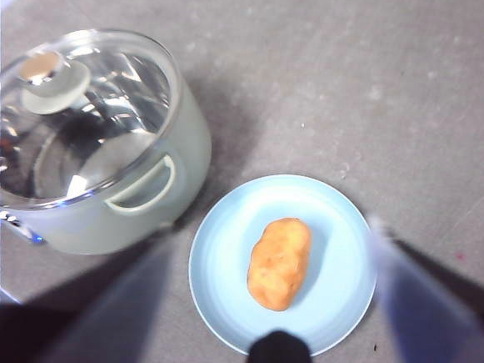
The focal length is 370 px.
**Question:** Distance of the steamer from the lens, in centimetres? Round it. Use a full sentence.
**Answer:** From where the picture was taken, the steamer is about 40 centimetres away.

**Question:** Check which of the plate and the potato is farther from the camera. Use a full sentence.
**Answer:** Seen from the camera, of the plate and the potato the further one is the plate.

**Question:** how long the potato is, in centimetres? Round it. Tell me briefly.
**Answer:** The maximum extent of the potato is roughly 9 centimetres.

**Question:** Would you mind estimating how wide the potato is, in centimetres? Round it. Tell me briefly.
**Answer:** The real width of the potato is roughly 6 centimetres.

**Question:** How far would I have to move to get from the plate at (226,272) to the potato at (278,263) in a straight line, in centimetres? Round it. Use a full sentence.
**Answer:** The actual distance between the plate and the potato is close to 8 centimetres.

